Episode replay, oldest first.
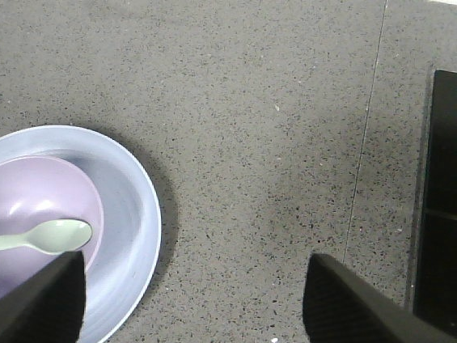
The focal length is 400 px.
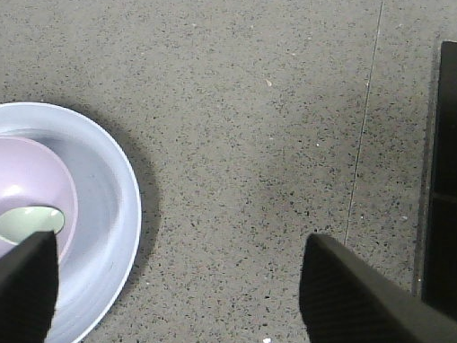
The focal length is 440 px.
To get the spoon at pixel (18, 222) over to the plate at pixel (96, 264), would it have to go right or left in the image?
right

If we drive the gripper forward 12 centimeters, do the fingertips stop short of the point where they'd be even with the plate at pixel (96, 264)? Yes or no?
yes

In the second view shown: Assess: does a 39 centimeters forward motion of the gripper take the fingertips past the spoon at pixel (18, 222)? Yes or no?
yes

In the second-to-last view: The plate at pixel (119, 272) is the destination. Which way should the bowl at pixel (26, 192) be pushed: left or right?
right

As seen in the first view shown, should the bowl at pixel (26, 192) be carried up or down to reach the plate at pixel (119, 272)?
down

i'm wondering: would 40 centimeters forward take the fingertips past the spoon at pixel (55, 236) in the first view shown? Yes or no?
yes

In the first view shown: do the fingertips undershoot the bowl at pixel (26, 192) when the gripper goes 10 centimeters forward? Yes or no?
yes

